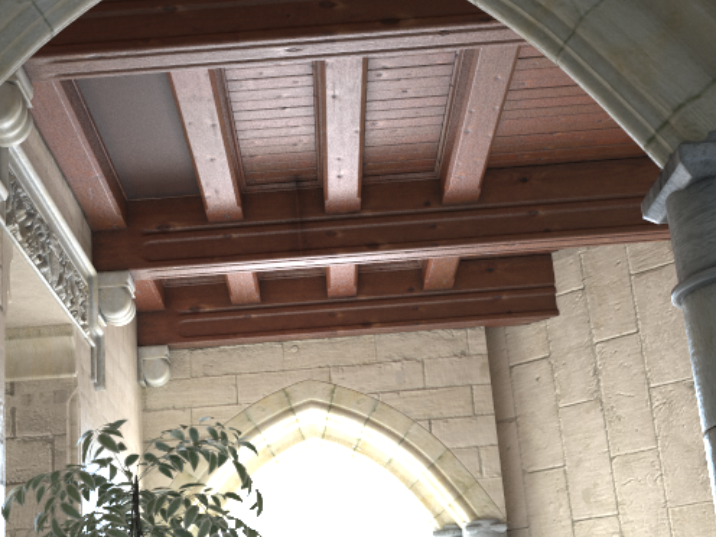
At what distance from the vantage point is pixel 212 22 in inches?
165

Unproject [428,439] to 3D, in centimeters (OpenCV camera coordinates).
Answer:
(42, 103, 769)

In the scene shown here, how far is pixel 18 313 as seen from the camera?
5467 mm

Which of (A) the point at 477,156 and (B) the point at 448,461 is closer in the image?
(A) the point at 477,156

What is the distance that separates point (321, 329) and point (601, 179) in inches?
82.2

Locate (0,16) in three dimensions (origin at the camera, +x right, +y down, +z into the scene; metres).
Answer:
(-0.63, -0.44, 2.22)

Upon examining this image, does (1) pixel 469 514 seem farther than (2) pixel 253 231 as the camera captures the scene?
Yes

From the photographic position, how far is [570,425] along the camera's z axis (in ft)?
25.0

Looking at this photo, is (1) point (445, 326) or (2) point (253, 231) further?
(1) point (445, 326)

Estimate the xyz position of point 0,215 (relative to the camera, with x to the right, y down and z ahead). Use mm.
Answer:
(-1238, -183, 4384)

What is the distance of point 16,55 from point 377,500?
24.6 ft

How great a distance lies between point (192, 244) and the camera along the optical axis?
20.8ft

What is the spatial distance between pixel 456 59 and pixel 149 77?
126 cm

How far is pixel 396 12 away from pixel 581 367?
3897 mm

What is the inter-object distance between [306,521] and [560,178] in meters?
3.97

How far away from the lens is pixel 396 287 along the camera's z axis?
308 inches

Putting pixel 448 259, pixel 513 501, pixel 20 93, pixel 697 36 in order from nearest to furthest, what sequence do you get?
pixel 697 36
pixel 20 93
pixel 448 259
pixel 513 501

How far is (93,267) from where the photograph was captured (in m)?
6.03

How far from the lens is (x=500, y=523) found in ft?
24.8

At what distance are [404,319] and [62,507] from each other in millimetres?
4865

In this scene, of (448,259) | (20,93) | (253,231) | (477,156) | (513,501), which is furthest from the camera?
(513,501)

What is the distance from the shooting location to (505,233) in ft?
20.9

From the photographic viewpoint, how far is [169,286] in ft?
25.6
